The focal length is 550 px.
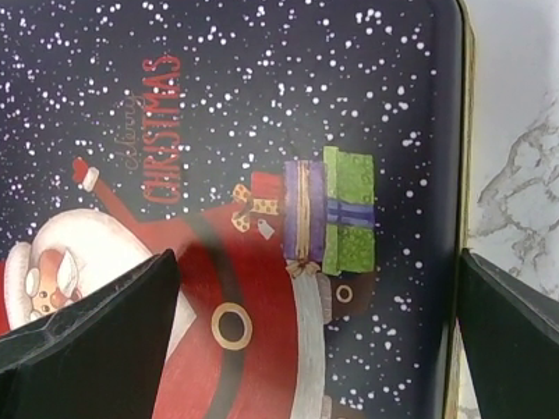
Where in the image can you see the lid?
(211, 107)

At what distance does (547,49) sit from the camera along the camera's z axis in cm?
16.4

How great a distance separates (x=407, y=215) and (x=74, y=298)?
10.8 cm

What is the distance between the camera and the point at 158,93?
15.1 centimetres

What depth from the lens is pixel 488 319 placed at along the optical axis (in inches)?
4.59

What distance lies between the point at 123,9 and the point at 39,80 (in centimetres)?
3.7

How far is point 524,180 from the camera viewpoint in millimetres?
173

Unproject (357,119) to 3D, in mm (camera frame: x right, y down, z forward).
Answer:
(19, -22, 130)

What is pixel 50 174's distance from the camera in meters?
0.172

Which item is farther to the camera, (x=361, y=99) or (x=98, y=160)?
(x=98, y=160)

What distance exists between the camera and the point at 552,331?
0.287ft

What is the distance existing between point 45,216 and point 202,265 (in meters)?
0.058

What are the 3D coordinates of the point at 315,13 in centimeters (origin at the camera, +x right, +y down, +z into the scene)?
(0.9, -4.8, 13.1)

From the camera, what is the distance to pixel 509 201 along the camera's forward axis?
0.579 ft

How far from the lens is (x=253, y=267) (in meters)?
0.147

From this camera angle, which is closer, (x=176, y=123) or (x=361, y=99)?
(x=361, y=99)

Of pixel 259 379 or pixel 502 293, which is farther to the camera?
pixel 259 379

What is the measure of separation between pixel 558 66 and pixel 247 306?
0.120 meters
